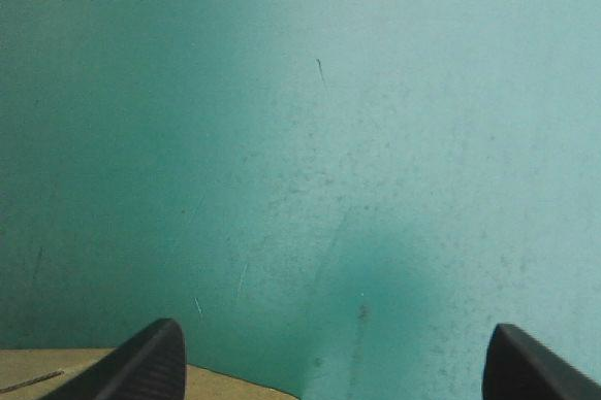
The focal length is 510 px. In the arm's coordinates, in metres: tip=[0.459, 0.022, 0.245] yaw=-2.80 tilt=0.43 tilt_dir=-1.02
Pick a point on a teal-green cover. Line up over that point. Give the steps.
Teal-green cover: pixel (413, 155)
Spot straight below the gripper: (358, 298)
Gap right in the picture ≈ 0.030 m
Gap up in the picture ≈ 0.082 m
Picture right, in the arm's axes = (cos(yaw), sin(yaw)) = (cos(-2.80), sin(-2.80)) = (-0.942, -0.335)
Picture up, in the arm's axes = (-sin(yaw), cos(yaw)) = (0.335, -0.942)
Move = gap right · picture right + gap up · picture up = 0.030 · (-0.942, -0.335) + 0.082 · (0.335, -0.942) = (-0.001, -0.087) m
Target = tip + move = (0.459, 0.022) + (-0.001, -0.087) = (0.458, -0.065) m
Length of the move = √((-0.001)² + (-0.087)²) = 0.087 m
Lined up before the move (within 0.02 m)? 0.087 ≥ 0.02, so no
